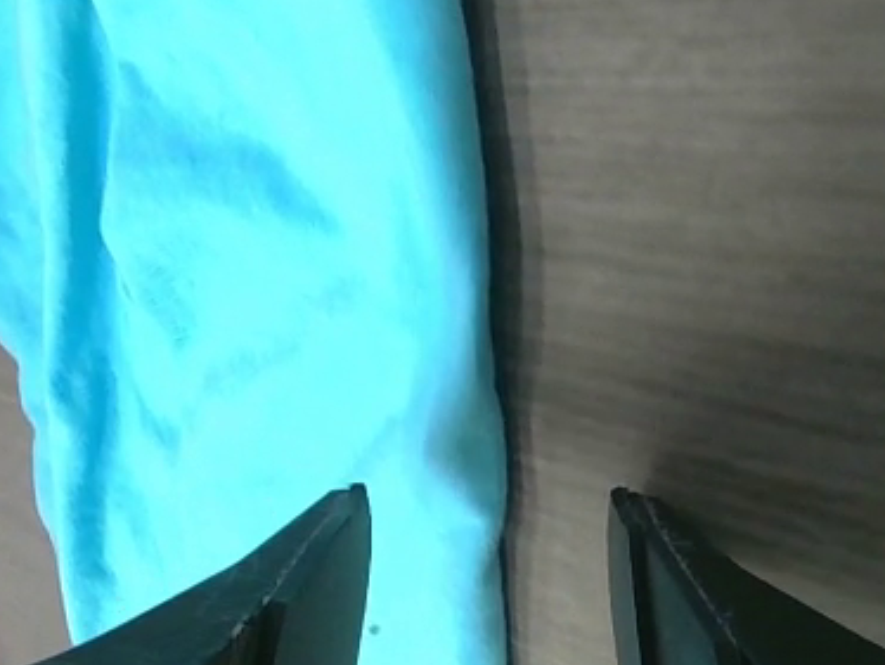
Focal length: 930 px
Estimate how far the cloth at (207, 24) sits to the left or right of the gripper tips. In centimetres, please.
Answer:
Left: 5.3 cm
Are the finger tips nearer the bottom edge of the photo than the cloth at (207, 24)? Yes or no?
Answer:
Yes
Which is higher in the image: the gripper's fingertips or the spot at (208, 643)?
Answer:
The gripper's fingertips
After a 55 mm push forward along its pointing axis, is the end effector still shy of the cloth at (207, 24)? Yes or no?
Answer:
Yes
